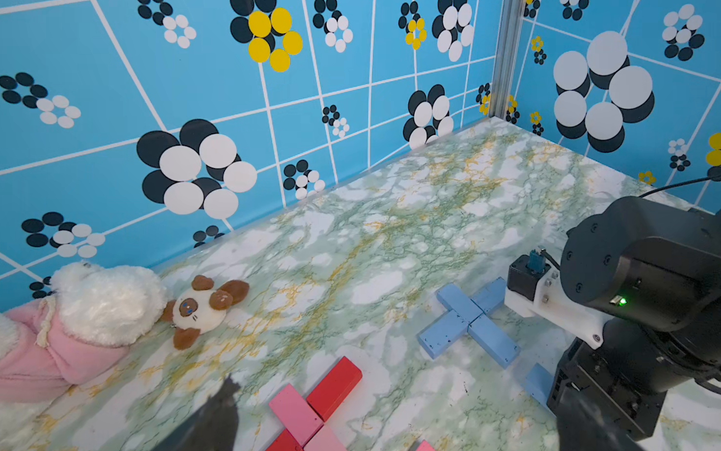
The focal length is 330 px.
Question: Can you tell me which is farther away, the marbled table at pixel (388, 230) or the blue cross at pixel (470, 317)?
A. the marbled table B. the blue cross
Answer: A. the marbled table

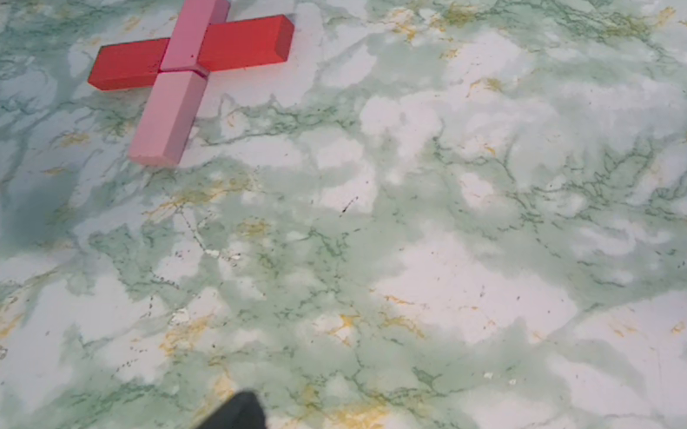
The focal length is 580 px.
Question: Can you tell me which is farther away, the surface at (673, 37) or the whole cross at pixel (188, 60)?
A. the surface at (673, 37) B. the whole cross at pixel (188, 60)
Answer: B. the whole cross at pixel (188, 60)

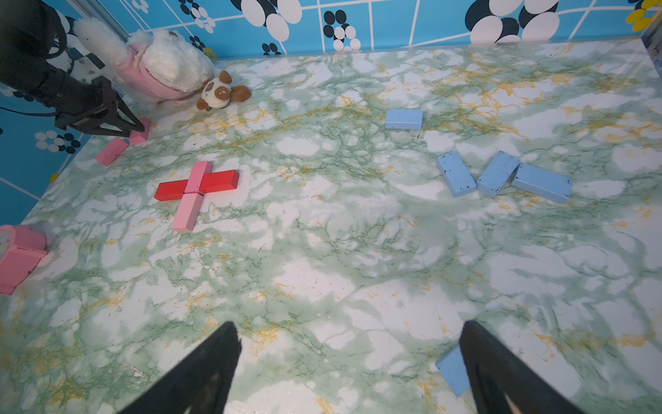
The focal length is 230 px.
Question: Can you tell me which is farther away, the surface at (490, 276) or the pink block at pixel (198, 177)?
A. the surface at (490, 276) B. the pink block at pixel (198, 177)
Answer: B. the pink block at pixel (198, 177)

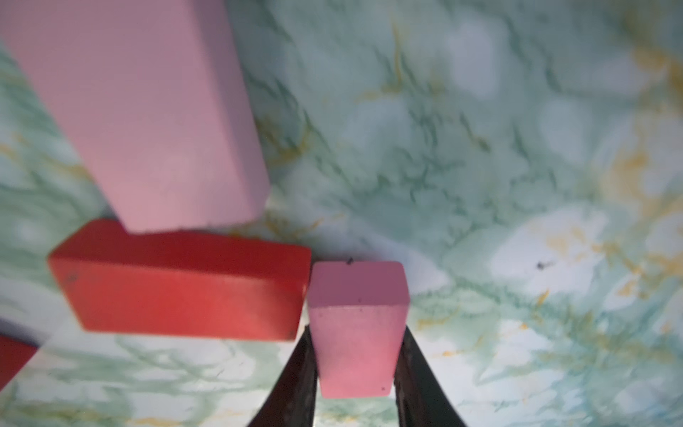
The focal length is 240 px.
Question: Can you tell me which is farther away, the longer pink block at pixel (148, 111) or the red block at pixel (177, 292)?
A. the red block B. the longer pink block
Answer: A. the red block

